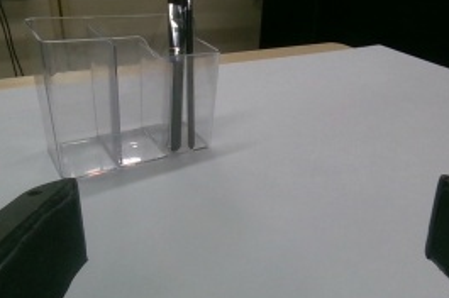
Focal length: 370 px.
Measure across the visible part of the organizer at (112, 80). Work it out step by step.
Real size ~ 11.4 cm
Opposite edges: (119, 17), (143, 162)
Apparent size = sqrt((143 - 119)**2 + (162 - 17)**2) = 147 px
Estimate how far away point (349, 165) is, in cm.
32.6
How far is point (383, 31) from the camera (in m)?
1.224
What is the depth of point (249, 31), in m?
1.939
